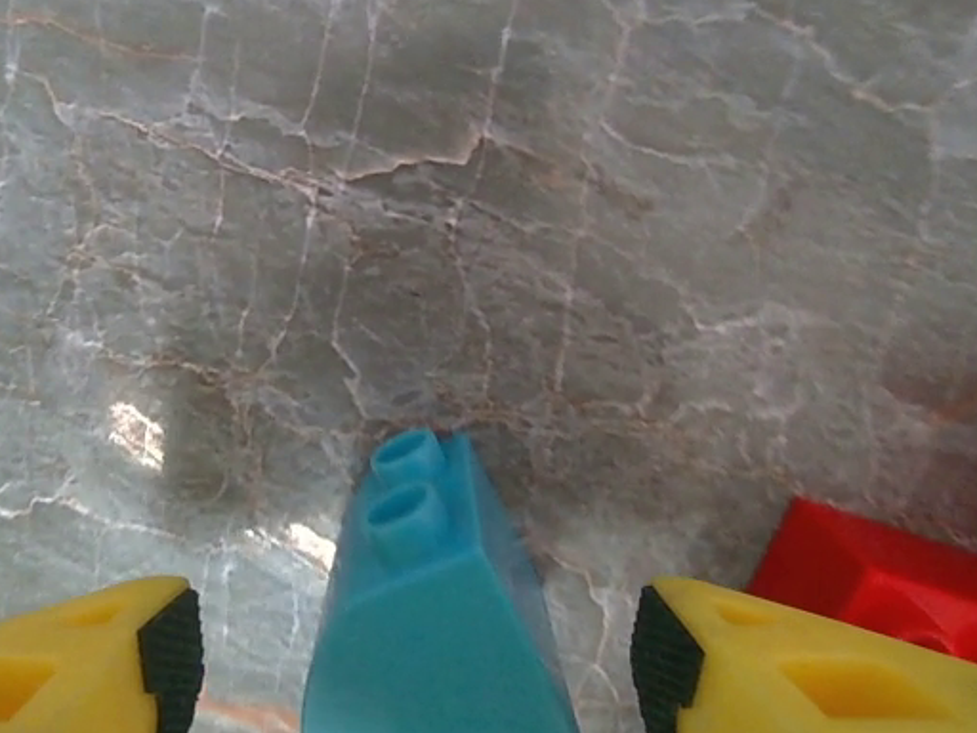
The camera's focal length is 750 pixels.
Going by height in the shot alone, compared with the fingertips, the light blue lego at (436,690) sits lower.
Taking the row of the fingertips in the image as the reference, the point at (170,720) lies below it.
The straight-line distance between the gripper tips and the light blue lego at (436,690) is 1.4 cm.
